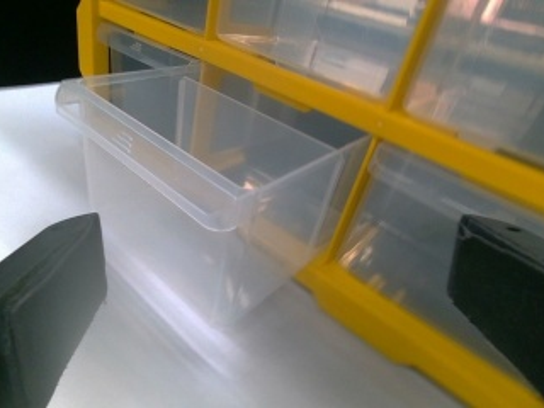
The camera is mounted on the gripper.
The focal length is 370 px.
For this image, determine the depth of pixel (515, 211). ~15.3 cm
From where the camera stands, is pixel (517, 352) or pixel (213, 277) closer? pixel (517, 352)
Identify the one closer to the camera: pixel (311, 328) or pixel (458, 167). pixel (458, 167)
How far is pixel (483, 155) from me, looking through this camera? ~15.3 cm
